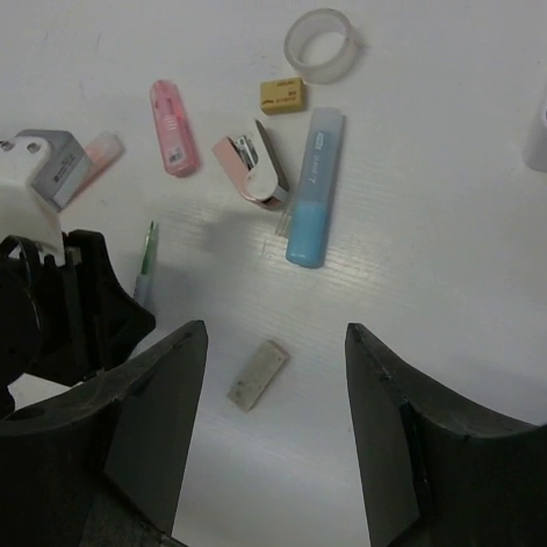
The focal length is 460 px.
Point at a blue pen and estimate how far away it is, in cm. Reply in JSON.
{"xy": [310, 217], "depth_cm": 32.9}
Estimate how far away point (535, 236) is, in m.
0.297
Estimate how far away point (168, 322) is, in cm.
37.4
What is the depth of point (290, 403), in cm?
33.9
